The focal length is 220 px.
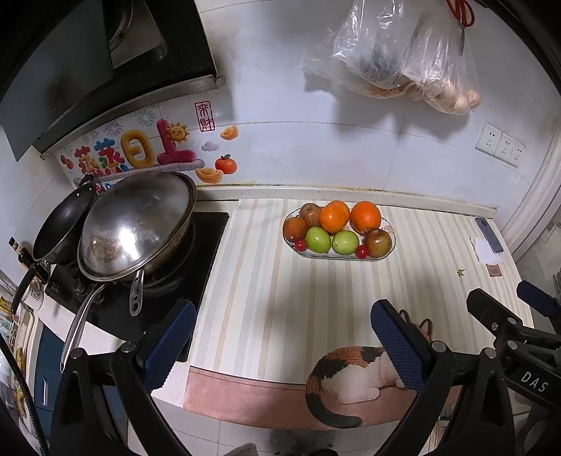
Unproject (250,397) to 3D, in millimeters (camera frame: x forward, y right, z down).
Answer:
(301, -56, 281)

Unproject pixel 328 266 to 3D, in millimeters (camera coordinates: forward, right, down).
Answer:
(469, 104, 64)

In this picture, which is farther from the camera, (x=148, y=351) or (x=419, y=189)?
(x=419, y=189)

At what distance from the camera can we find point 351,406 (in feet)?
0.914

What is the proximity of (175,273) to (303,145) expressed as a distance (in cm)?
43.3

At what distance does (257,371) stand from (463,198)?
788 millimetres

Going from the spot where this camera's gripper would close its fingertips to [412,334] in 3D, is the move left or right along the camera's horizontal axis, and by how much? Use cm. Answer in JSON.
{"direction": "right", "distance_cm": 5.7}

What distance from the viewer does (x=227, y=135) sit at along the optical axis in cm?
48.1

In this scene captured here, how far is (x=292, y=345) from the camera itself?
36.5 cm

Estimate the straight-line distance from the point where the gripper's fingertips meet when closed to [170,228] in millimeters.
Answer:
306

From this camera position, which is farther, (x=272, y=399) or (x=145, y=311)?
(x=145, y=311)

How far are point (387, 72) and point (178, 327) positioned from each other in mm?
407

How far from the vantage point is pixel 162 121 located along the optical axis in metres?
0.438

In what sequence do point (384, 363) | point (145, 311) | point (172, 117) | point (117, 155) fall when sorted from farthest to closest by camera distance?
1. point (117, 155)
2. point (172, 117)
3. point (145, 311)
4. point (384, 363)

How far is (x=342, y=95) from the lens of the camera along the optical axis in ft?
1.240

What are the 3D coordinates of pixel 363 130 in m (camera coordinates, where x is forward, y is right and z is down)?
(0.437, 0.193, -0.253)

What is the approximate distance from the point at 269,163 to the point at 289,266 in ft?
0.890

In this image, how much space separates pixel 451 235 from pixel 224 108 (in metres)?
0.720

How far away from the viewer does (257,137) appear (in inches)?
18.96

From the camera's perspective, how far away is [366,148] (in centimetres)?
47.4

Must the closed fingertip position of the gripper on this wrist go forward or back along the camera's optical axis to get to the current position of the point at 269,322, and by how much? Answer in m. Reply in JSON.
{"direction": "forward", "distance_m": 0.265}

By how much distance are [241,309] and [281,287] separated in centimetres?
9.5

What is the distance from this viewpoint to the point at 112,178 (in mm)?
585

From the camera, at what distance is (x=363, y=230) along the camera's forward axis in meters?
0.475

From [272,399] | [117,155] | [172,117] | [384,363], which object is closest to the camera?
[272,399]

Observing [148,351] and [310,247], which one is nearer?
[148,351]

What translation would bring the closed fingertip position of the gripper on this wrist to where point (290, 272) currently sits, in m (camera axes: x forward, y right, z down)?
(0.335, 0.019, 0.041)
